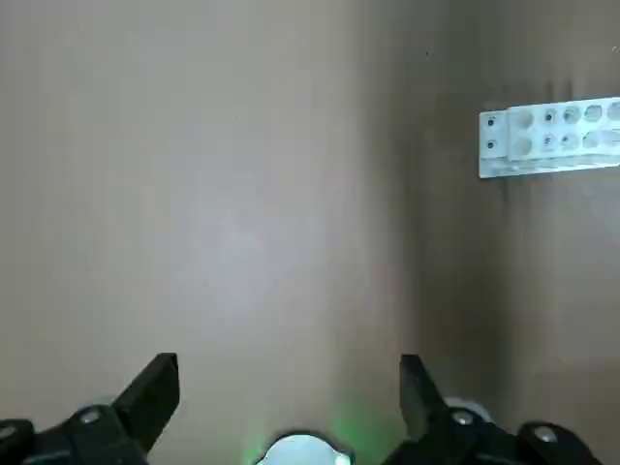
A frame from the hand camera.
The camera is 59.8 cm above the table.
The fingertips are 45.9 cm off the table.
